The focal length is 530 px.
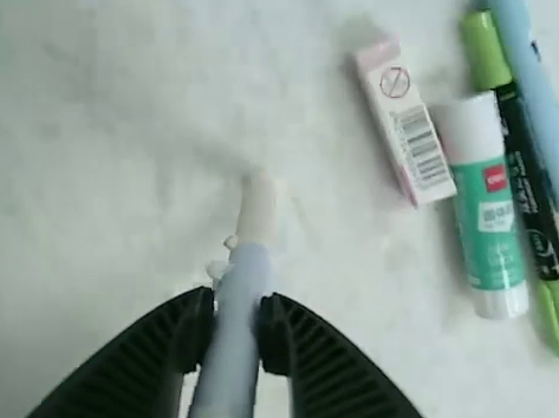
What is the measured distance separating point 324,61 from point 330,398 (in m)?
0.126

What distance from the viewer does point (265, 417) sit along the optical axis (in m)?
0.223

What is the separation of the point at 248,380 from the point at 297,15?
0.409 feet

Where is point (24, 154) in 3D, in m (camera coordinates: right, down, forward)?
(-0.096, -0.021, 0.198)

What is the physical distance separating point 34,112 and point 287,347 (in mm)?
137

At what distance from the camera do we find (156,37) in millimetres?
188

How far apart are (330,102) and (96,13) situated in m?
0.087

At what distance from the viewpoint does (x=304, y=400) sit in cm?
9.7

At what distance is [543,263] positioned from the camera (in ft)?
0.655

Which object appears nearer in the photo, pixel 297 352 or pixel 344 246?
pixel 297 352

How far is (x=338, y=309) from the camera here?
0.683 ft

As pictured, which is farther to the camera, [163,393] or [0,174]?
[0,174]

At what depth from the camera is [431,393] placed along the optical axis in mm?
214

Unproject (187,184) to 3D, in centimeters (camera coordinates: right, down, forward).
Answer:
(-3.5, -0.9, 19.9)

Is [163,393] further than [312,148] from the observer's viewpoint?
No

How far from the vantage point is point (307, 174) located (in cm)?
19.7

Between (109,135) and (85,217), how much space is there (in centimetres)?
3.3

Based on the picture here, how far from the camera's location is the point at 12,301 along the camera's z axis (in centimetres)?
21.0

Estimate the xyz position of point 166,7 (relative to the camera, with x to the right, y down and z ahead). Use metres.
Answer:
(-0.039, -0.069, 0.186)

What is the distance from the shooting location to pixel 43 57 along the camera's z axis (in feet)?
0.626

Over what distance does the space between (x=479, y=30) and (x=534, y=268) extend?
0.091m
